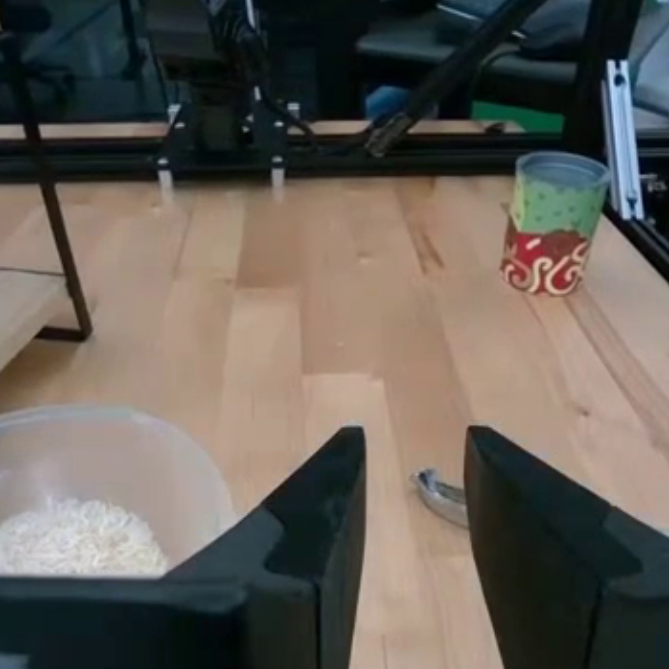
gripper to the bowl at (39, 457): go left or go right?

left

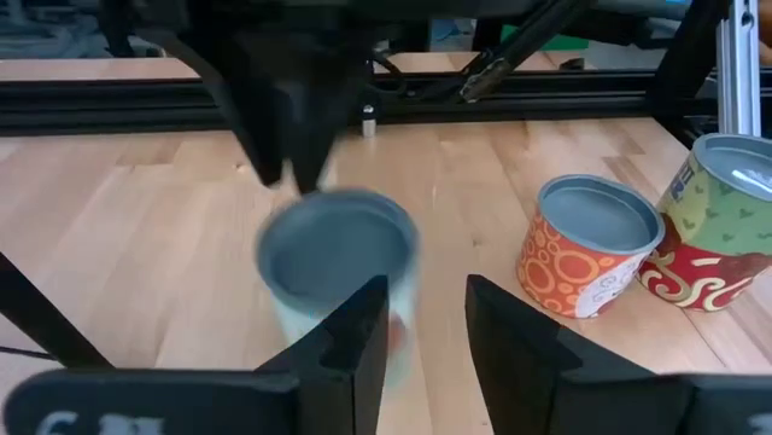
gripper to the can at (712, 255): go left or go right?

right

